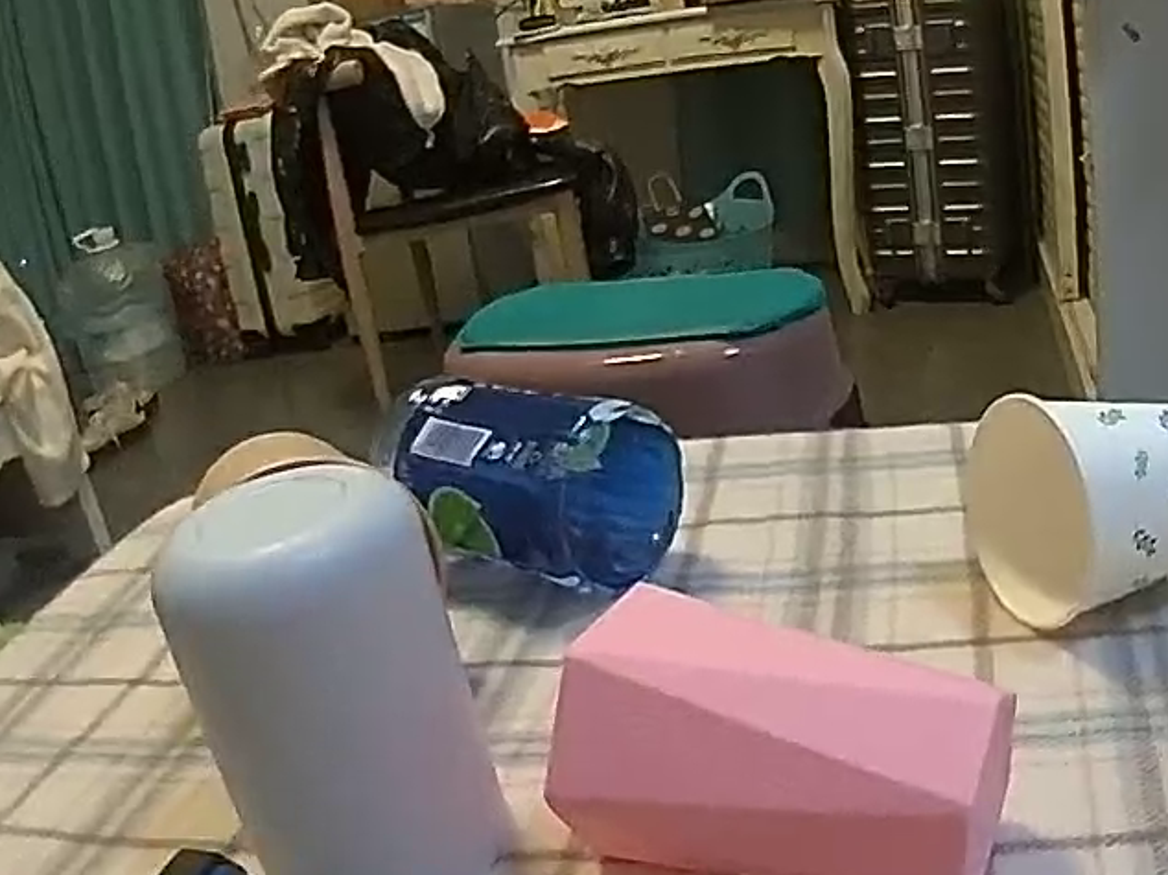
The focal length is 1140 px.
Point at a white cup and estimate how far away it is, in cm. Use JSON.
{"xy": [1089, 503], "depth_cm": 31.0}
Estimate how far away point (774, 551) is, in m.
0.419
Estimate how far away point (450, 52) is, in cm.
258.2
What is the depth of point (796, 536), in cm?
42.7
